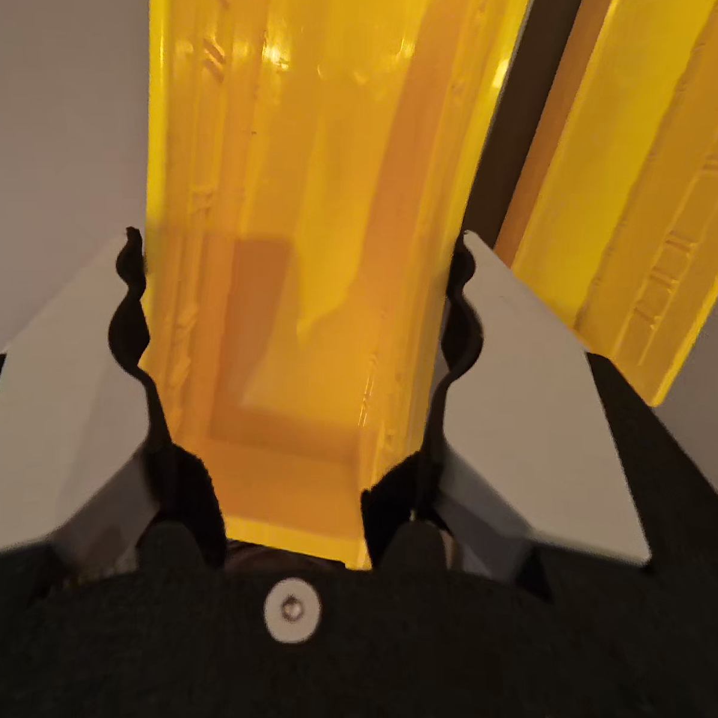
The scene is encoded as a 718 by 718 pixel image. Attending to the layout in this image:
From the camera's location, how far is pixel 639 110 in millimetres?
328

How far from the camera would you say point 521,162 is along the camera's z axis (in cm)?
34.7

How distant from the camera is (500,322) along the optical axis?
0.098m

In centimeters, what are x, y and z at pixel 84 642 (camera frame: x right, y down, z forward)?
(-2.7, 2.7, 5.0)

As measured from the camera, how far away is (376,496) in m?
0.128

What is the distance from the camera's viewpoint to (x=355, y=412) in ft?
0.833

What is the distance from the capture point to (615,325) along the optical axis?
0.354 m

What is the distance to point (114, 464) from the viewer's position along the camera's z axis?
0.068 meters

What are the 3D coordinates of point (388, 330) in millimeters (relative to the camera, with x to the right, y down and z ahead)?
(10, -14, 200)

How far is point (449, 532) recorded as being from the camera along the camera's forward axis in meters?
0.081

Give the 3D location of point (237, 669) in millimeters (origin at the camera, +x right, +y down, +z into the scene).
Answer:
(-12, 28, 50)

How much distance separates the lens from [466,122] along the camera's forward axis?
5.24 inches
